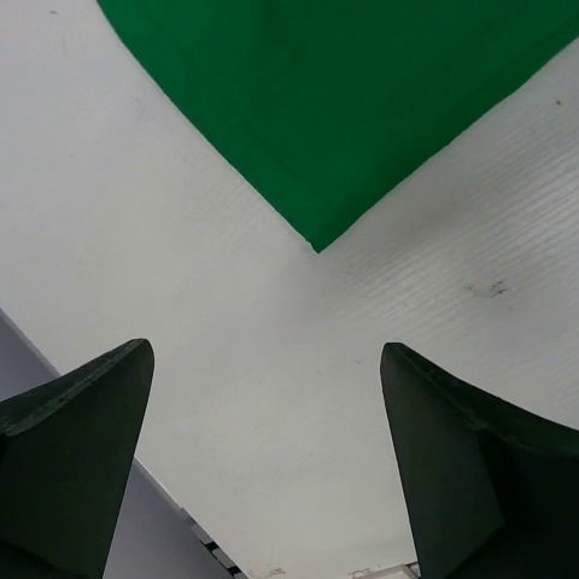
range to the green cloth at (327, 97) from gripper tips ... 13 cm
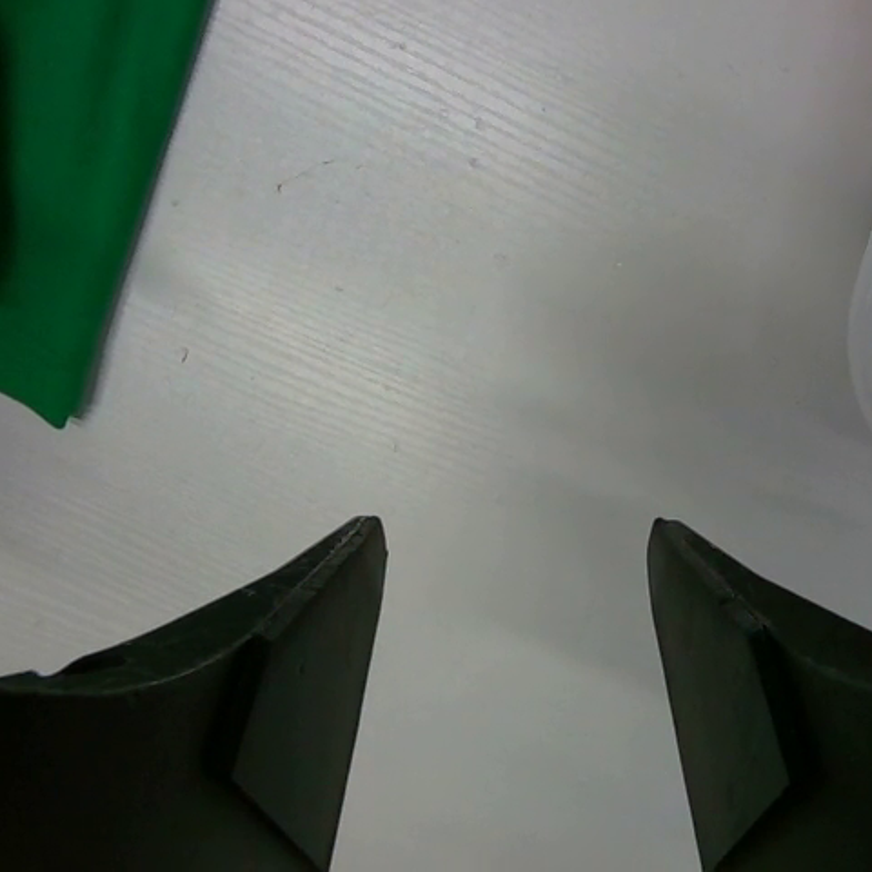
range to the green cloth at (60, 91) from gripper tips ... 20 cm
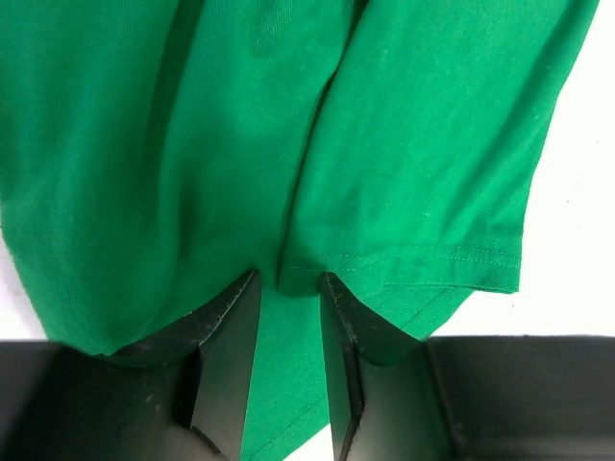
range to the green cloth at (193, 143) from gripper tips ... 6 cm
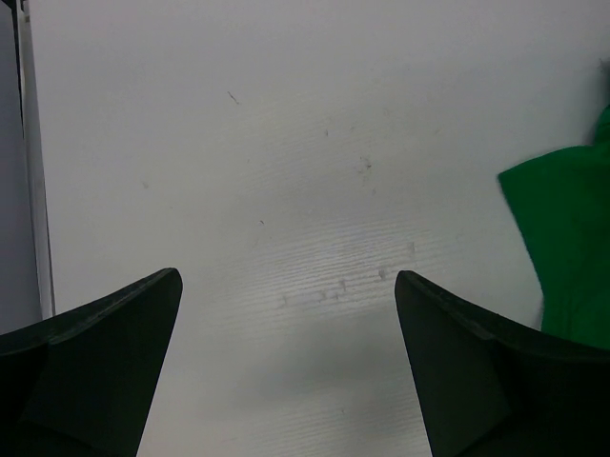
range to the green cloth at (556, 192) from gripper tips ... 22 cm
